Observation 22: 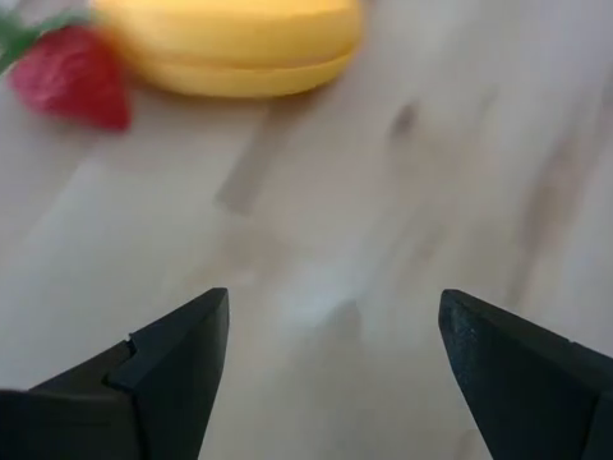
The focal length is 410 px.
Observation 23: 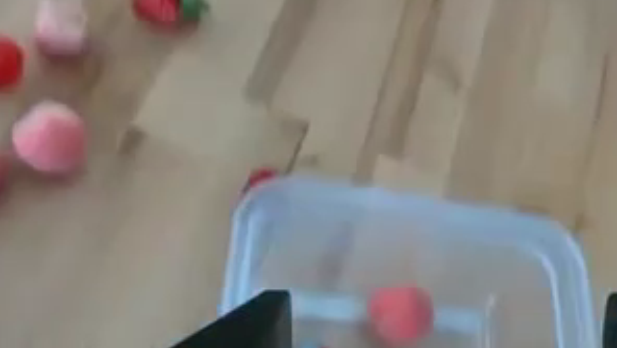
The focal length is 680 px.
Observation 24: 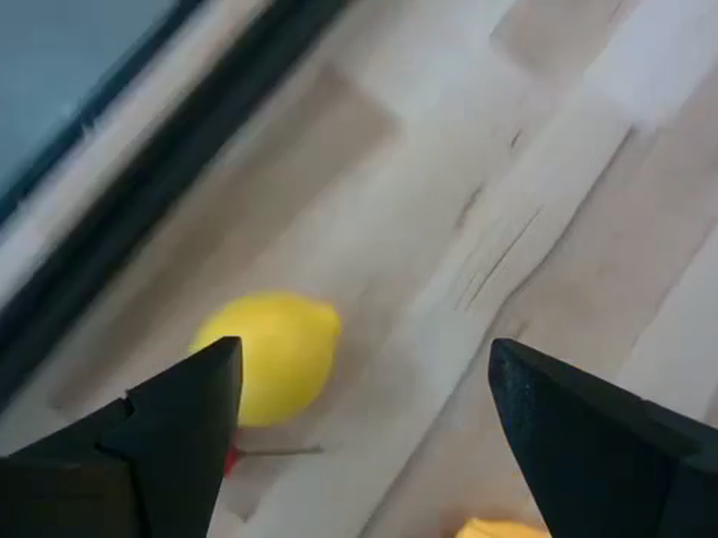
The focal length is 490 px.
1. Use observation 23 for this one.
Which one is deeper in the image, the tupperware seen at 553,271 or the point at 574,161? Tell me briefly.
The point at 574,161, it's more distant.
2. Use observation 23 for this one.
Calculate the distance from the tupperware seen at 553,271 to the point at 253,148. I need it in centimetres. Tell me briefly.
Somewhere around 17.4 cm.
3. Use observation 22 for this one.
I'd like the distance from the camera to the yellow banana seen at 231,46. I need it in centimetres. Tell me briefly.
Looks like 12.6 cm.
